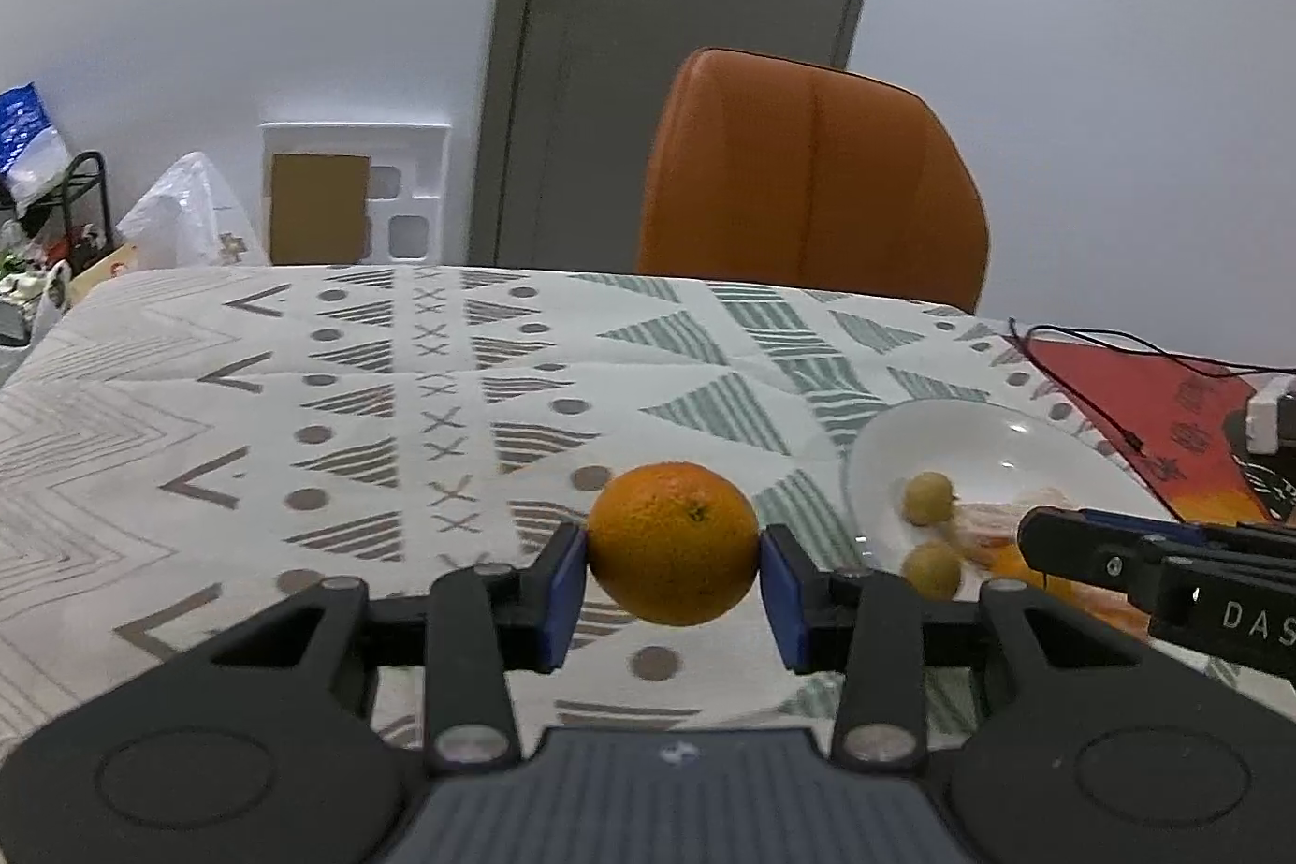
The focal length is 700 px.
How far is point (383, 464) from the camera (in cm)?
28.8
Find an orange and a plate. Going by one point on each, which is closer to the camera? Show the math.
Orange: at (671, 546), depth ~ 14.6 cm
Plate: at (998, 453), depth ~ 35.9 cm
Depths: 14.6 < 35.9
Answer: orange
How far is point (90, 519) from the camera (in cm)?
21.2
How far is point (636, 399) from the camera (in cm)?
36.4
